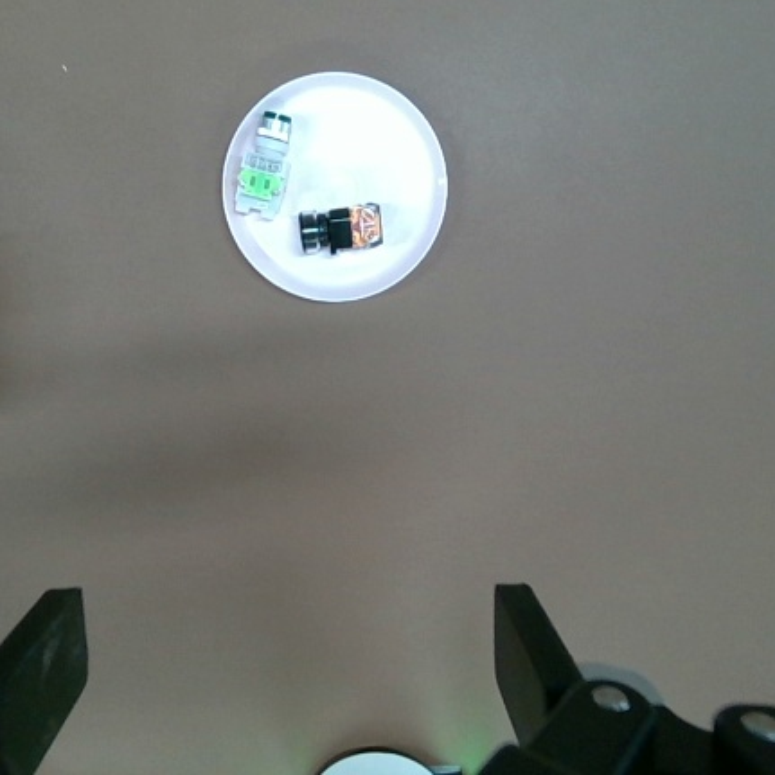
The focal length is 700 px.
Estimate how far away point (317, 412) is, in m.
0.622
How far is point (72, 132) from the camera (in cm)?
58.3
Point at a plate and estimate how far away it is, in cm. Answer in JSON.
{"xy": [364, 146], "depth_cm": 57.7}
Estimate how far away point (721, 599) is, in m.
0.646
